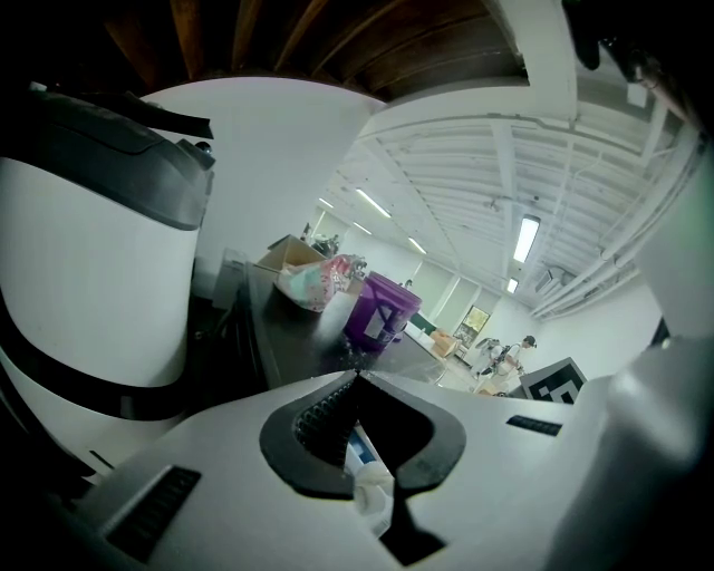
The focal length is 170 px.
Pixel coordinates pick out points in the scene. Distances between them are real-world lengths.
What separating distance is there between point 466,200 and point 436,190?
0.513 meters

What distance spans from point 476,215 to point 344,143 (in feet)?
7.537

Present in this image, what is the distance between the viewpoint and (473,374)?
3629mm

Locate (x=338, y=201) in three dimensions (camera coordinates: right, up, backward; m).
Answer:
(-0.490, 2.567, -4.642)

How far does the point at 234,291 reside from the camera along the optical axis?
3.035 ft

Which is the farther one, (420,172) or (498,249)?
(498,249)

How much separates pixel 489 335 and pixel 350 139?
5.249 meters

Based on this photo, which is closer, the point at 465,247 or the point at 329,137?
the point at 329,137

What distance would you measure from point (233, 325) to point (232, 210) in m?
1.067

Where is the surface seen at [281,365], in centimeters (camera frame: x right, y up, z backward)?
(-10.4, -11.0, -21.6)

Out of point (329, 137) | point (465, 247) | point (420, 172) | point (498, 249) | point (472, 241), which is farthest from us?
point (465, 247)

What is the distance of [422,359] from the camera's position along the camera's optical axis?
1.658 feet

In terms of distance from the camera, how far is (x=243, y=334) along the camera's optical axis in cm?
28.4

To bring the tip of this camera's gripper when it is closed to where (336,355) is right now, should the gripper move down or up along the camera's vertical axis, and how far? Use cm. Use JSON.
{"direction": "down", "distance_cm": 7.7}

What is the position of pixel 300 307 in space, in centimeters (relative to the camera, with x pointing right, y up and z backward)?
(-14.0, -4.9, -42.1)

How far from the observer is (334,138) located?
115.8cm

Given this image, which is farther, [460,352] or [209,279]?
[460,352]

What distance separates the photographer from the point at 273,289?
431 millimetres

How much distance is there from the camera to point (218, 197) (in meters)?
0.899

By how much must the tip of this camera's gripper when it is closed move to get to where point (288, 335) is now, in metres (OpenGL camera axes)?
(-0.130, -0.033, -0.181)

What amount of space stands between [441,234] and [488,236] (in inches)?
49.55

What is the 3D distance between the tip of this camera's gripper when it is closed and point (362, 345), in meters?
0.305

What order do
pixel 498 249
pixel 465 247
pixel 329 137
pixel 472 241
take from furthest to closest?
1. pixel 465 247
2. pixel 472 241
3. pixel 498 249
4. pixel 329 137

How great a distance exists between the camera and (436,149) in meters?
1.546

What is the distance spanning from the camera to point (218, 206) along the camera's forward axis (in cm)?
93.0

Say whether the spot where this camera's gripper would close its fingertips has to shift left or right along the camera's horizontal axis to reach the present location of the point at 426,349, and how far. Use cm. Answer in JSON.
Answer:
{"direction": "right", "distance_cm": 27.4}

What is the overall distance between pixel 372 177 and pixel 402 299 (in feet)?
11.265
